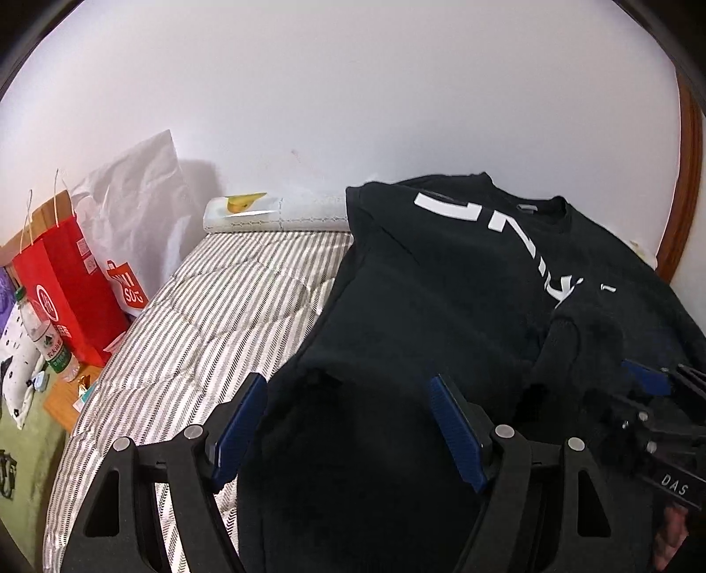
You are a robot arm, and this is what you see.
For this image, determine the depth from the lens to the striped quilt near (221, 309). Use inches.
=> 8.9 inches.
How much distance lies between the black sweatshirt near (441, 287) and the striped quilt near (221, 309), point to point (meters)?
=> 0.189 meters.
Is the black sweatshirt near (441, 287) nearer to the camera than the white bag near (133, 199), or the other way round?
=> The black sweatshirt.
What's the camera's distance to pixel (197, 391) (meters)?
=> 0.161 meters.
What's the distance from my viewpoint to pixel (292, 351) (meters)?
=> 0.191 meters.
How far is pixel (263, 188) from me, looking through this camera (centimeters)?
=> 37.5 centimeters.
